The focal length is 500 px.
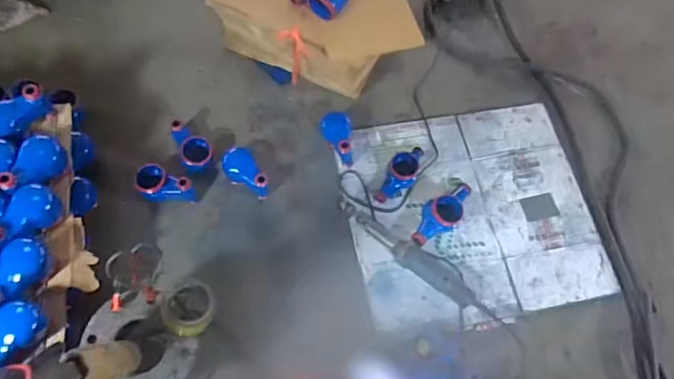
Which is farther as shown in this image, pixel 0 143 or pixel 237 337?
pixel 237 337

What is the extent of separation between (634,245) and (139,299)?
3.963 feet

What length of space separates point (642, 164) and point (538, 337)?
1.900 feet

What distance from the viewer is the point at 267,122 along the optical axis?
4.639ft

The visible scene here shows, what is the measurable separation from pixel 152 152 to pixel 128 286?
0.493 meters

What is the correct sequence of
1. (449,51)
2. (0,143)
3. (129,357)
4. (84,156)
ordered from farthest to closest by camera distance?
(449,51), (84,156), (0,143), (129,357)

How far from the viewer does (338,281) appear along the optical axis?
4.119 feet

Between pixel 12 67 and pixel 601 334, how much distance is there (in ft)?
5.538

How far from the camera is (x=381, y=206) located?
1.301 m

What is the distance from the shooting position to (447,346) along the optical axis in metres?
1.189

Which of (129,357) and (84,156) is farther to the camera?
(84,156)

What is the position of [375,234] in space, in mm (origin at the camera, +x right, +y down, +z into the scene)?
(96, 113, 1244)

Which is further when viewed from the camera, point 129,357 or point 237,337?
point 237,337

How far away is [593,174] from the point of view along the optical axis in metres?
1.403

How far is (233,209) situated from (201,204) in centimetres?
8.2

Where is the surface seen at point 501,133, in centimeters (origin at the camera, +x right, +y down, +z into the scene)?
(46.1, -15.9, 141.7)

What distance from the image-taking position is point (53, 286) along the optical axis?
962 mm

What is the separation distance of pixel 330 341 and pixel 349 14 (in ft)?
2.647

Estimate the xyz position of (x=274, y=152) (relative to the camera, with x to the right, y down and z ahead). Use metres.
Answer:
(-0.167, -0.100, 1.331)

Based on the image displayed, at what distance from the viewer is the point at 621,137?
1412 mm

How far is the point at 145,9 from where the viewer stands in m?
1.513

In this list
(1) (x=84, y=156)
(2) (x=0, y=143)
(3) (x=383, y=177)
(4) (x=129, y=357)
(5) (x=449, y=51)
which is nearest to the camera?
(4) (x=129, y=357)

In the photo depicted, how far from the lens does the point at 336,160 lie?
52.06 inches
